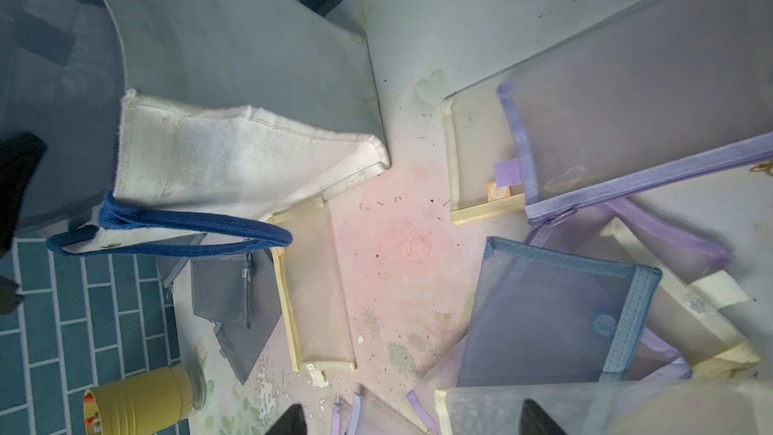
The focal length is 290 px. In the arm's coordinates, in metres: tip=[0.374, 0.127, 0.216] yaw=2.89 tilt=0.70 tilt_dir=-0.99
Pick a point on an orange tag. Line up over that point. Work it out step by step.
Orange tag: pixel (497, 193)
Where the gripper would land: (518, 310)
Error right in the picture ≈ -0.025 m
Error up in the picture ≈ 0.096 m
Picture right, in the arm's axes = (cos(yaw), sin(yaw)) = (cos(2.89), sin(2.89)) = (-0.969, 0.249)
Picture up, in the arm's axes = (-sin(yaw), cos(yaw)) = (-0.249, -0.969)
Move = error right × picture right + error up × picture up = -0.025 × (-0.969, 0.249) + 0.096 × (-0.249, -0.969) = (0.000, -0.099) m
Goal = tip + move = (0.374, 0.127) + (0.000, -0.099) = (0.374, 0.028) m
Length of the move = √(0.000² + (-0.099)²) = 0.099 m
Lined up to begin with (within 0.02 m)? 0.099 ≥ 0.02, so no
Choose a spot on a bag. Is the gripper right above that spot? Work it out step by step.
Bag: pixel (551, 331)
Where the gripper would land: (518, 310)
Error right in the picture ≈ 0.024 m
Error up in the picture ≈ -0.014 m
Picture right, in the arm's axes = (cos(yaw), sin(yaw)) = (cos(2.89), sin(2.89)) = (-0.969, 0.249)
Picture up, in the arm's axes = (-sin(yaw), cos(yaw)) = (-0.249, -0.969)
Move = error right × picture right + error up × picture up = 0.024 × (-0.969, 0.249) + (-0.014) × (-0.249, -0.969) = (-0.020, 0.020) m
Goal = tip + move = (0.374, 0.127) + (-0.020, 0.020) = (0.354, 0.147) m
Length of the move = √((-0.020)² + 0.020²) = 0.028 m
Lined up (within 0.02 m)? 0.028 ≥ 0.02, so no
